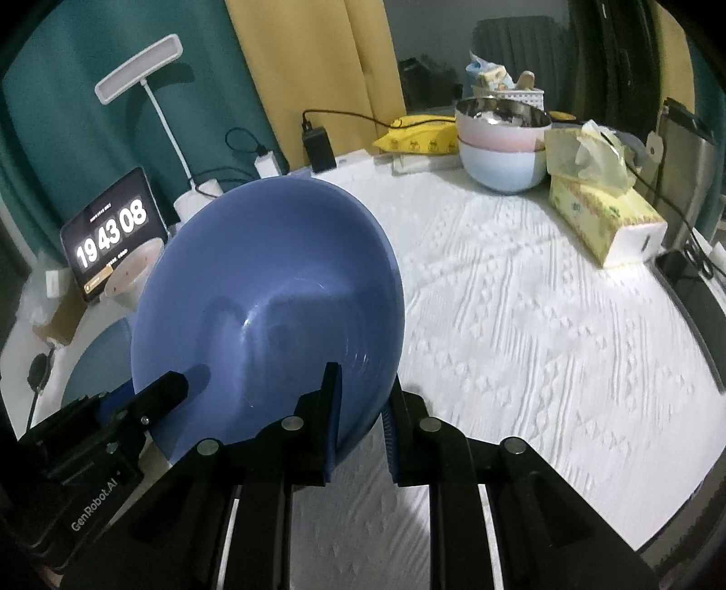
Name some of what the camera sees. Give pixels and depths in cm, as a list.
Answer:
- white textured bench (545, 318): 17.5 cm

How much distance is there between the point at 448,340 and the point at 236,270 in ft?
0.521

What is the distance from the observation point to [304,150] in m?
0.422

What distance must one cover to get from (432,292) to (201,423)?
0.640 feet

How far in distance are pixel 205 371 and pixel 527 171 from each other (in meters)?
0.351

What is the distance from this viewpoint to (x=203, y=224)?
0.158 meters

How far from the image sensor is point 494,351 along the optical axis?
0.564 ft

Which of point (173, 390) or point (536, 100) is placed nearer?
point (173, 390)

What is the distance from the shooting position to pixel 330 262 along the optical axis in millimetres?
175

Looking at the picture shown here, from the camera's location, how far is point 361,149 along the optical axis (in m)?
0.439

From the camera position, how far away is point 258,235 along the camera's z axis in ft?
0.575

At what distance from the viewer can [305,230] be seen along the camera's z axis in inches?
6.61

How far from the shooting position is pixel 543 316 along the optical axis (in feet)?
0.579

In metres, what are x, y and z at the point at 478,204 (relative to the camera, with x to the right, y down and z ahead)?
(0.139, -0.108, 0.292)

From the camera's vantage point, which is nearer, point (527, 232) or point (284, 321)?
point (284, 321)

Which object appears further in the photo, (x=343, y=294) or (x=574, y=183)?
(x=574, y=183)

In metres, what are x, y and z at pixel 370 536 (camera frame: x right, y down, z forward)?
(0.007, 0.134, 0.112)

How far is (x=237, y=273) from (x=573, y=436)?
0.818 ft
